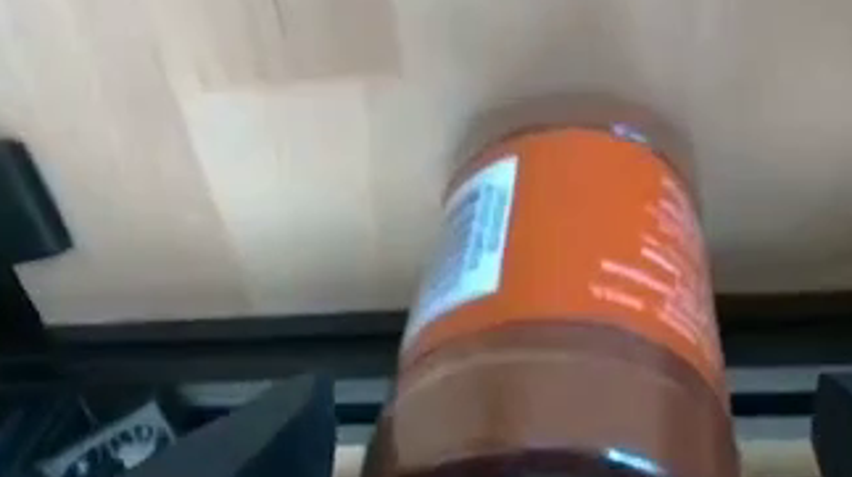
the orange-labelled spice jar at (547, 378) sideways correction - left: 0.5 centimetres
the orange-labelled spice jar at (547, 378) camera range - 9.7 centimetres
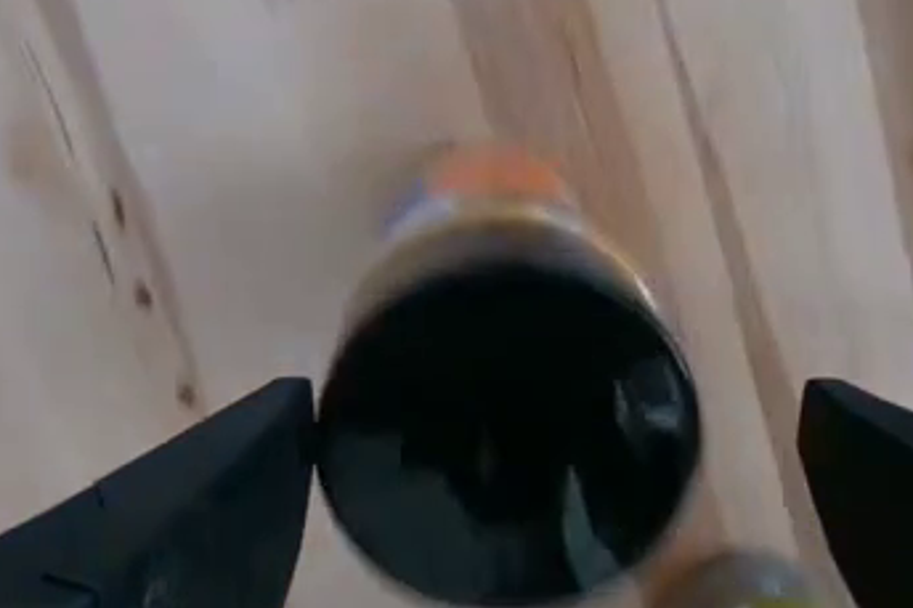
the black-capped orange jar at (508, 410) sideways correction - left: 0.7 centimetres
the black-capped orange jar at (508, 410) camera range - 10.1 centimetres
